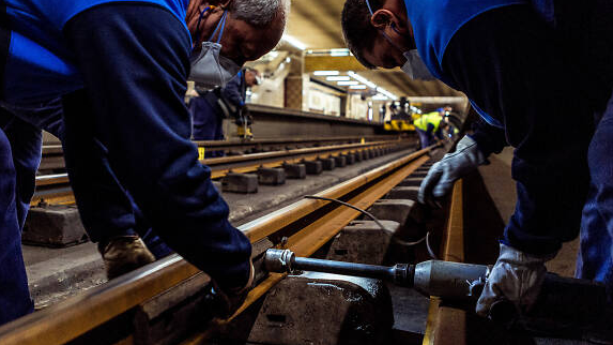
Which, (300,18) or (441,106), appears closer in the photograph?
(300,18)

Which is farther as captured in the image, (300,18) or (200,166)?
(300,18)

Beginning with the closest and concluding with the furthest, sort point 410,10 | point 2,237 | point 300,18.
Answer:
1. point 410,10
2. point 2,237
3. point 300,18

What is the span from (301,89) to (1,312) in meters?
24.2

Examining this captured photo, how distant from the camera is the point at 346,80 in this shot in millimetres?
32292

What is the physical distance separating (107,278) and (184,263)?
0.80 metres

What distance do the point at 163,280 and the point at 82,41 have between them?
830 mm

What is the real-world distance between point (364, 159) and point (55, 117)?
841 centimetres

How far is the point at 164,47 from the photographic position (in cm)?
109

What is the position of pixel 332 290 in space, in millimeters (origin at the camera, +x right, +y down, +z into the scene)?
(93, 431, 1660)

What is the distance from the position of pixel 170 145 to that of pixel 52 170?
175 inches

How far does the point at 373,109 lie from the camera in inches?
1824

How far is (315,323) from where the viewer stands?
162cm

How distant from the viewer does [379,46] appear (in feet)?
6.24

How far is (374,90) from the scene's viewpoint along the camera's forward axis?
36165 millimetres

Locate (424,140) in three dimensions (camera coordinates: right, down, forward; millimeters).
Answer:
(3902, -1049, 15182)

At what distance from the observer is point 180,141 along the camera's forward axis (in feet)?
3.68

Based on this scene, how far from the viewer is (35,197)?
3.46 m

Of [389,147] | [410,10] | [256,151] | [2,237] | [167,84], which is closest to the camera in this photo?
[167,84]

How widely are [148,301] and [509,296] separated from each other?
1.18 m

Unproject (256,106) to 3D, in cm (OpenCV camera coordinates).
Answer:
(-117, -153, 1051)

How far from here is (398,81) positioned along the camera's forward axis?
35.3m

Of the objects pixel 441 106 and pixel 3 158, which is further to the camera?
pixel 441 106
